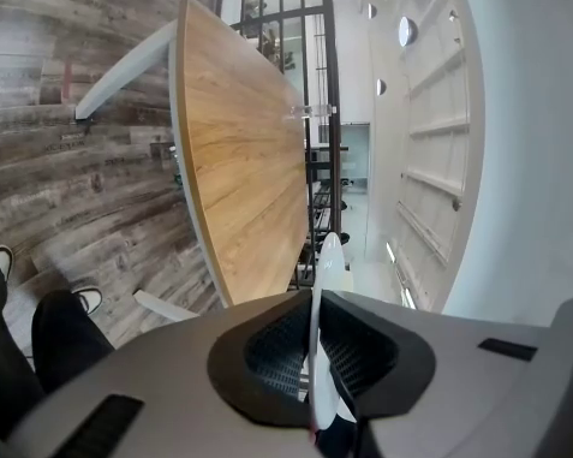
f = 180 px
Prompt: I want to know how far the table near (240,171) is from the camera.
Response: I'd estimate 45.0 cm.

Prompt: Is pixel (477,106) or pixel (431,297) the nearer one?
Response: Pixel (477,106) is nearer.

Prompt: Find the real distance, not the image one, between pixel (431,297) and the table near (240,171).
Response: Approximately 528.7 cm.

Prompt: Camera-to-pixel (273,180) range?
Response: 65.6 cm from the camera.

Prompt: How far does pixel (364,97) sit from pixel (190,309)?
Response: About 614.3 cm apart.

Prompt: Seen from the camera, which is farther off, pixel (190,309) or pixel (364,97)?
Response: Pixel (364,97) sits farther back.

